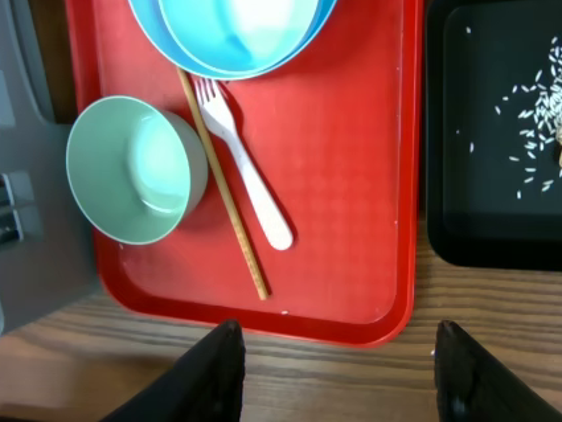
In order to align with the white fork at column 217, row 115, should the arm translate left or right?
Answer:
left
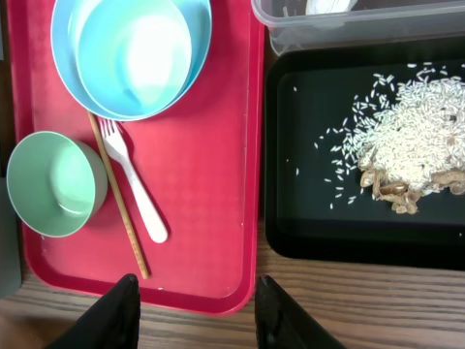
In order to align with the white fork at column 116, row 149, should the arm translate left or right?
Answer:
left
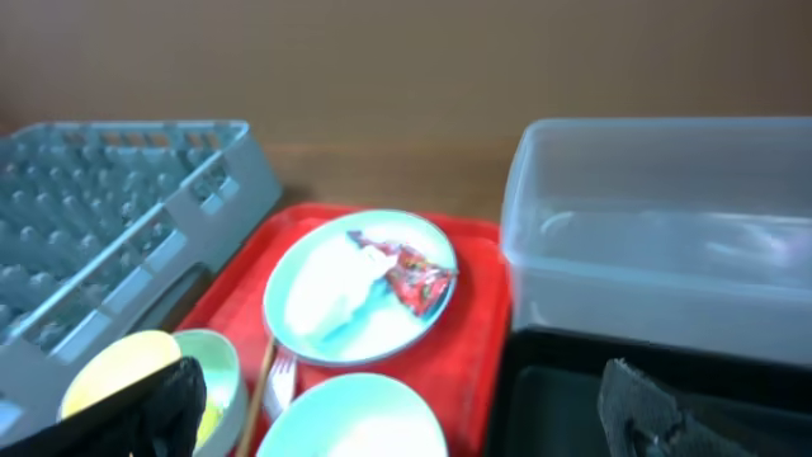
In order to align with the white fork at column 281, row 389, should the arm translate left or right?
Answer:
left
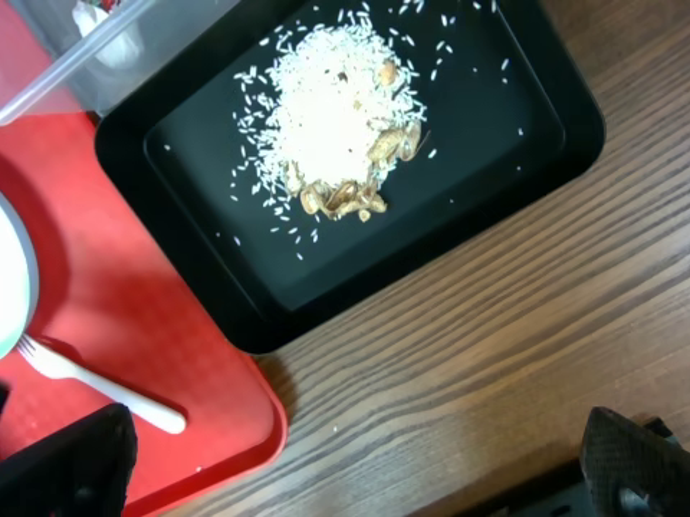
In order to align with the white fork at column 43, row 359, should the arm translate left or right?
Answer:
left
